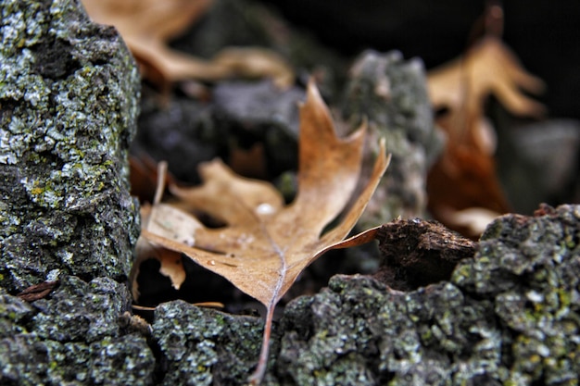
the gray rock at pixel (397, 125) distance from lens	35.7 centimeters
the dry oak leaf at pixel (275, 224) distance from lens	30.5 centimeters
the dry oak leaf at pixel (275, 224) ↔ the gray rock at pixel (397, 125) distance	8.1 centimeters
